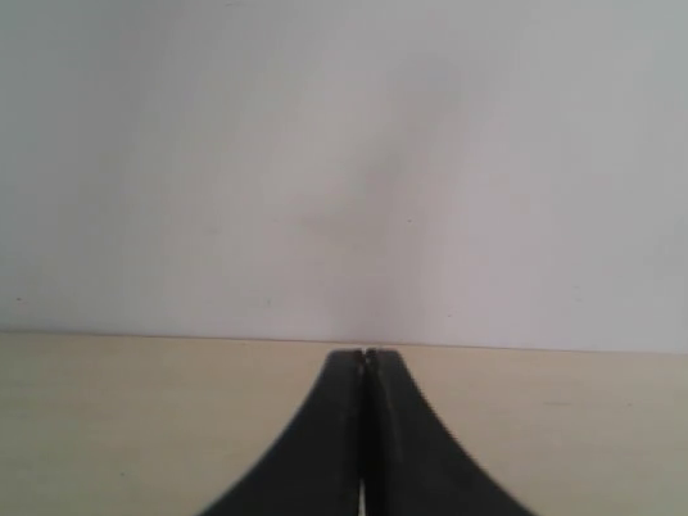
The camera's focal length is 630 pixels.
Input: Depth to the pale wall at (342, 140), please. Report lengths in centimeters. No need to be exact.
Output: 69
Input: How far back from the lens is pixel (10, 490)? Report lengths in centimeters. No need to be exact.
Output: 44
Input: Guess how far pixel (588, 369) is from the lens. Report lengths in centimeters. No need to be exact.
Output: 87
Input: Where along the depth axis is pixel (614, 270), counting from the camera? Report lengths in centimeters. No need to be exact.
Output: 90
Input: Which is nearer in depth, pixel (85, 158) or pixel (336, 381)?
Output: pixel (336, 381)
